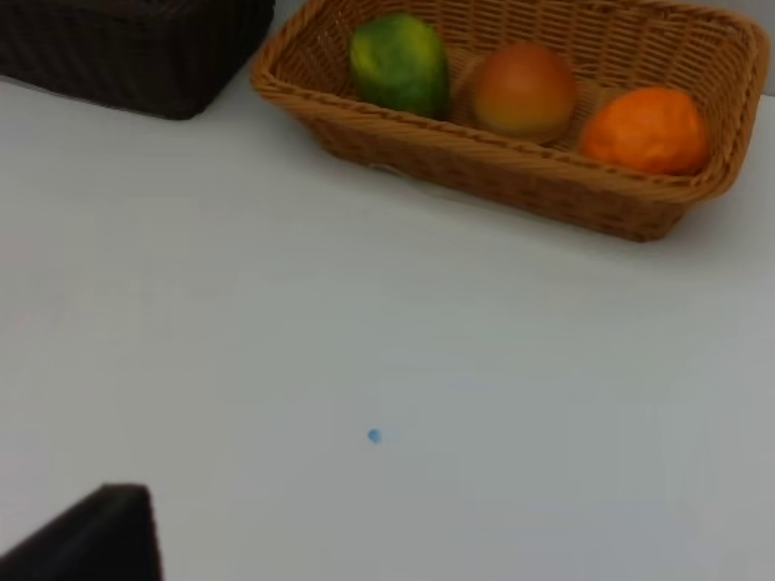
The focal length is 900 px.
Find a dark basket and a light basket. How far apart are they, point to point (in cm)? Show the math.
Dark basket: at (141, 55), depth: about 53.5 cm
Light basket: at (504, 159), depth: about 49.1 cm
Difference across the image: about 22.2 cm
Depth difference = 53.5 - 49.1 = 4.4 cm
Total distance = sqrt(difference across the image^2 + depth difference^2) = sqrt(22.2^2 + 4.4^2) = 22.6 cm
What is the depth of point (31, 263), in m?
0.496
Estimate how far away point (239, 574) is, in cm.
38.7
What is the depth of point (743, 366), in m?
0.478
